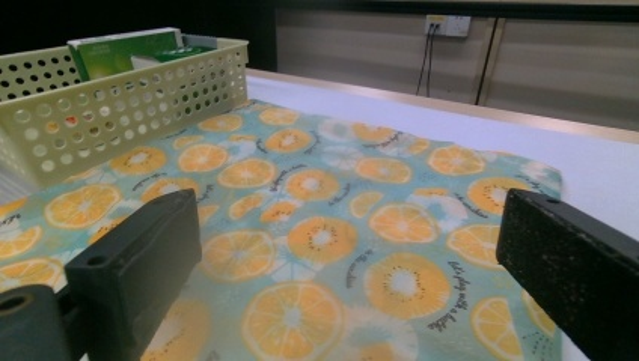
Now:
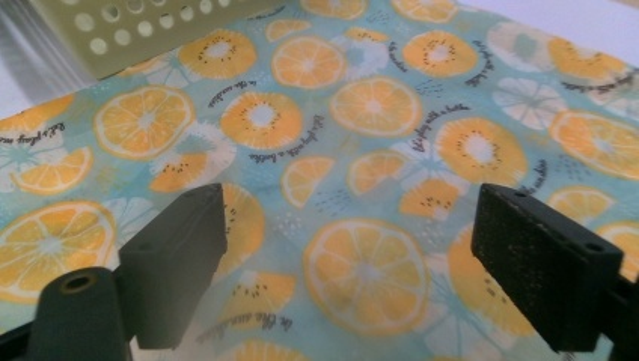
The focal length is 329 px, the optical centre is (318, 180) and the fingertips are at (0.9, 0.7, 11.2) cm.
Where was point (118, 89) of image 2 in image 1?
[63, 190]
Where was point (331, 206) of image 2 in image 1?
[216, 227]
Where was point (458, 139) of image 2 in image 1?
[299, 181]
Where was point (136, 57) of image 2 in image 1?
[76, 170]
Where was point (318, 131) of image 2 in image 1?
[209, 193]
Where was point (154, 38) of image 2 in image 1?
[90, 157]
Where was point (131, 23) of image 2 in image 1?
[74, 149]
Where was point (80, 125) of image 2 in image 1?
[32, 214]
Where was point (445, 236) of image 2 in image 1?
[286, 228]
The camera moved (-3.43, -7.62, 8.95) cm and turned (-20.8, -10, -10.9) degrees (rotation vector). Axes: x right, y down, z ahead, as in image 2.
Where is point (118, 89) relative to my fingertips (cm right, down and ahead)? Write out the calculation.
In image 1: (63, 190)
Lens distortion: small
Without the rotation = (63, 190) rotated by (20.8, 10, 10.9) degrees = (143, 30)
Shift in y = 30 - 89 = -59 px
Pixels from centre = 30 - 180 = -150 px
Depth = (focal length · move down - pixels from centre · move ahead) / shift = (329 · (-7.62) - (-150) · 8.95) / (-59) = (-2506.98 - (-1342.5)) / (-59) = -1164.48 / (-59) = 19.7 cm
Right of the camera ≈ -12.1 cm
Down from the camera ≈ -5.5 cm
Offset = (right, down, depth) - fingertips = (-12.1, -5.5, 19.7) - (0.9, 0.7, 11.2) = (-13.0, -6.2, 8.5) cm
Between the fingers? no
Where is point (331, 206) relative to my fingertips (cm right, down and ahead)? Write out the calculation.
In image 1: (216, 227)
Lens distortion: small
Without the rotation = (216, 227) rotated by (20.8, 10, 10.9) degrees = (279, 92)
Shift in y = 92 - 206 = -114 px
Pixels from centre = 92 - 180 = -88 px
Depth = (focal length · move down - pixels from centre · move ahead) / shift = (329 · (-7.62) - (-88) · 8.95) / (-114) = (-2506.98 - (-787.6)) / (-114) = -1719.38 / (-114) = 15.1 cm
Right of the camera = (x - centre x) · depth / focal length = (331 - 318) · 15.1 / 329 = 0.6 cm
Down from the camera = (y - centre y) · depth / focal length = (206 - 180) · 15.1 / 329 = 1.2 cm
Offset = (right, down, depth) - fingertips = (0.6, 1.2, 15.1) - (0.9, 0.7, 11.2) = (-0.3, 0.5, 3.9) cm
Between the fingers? no
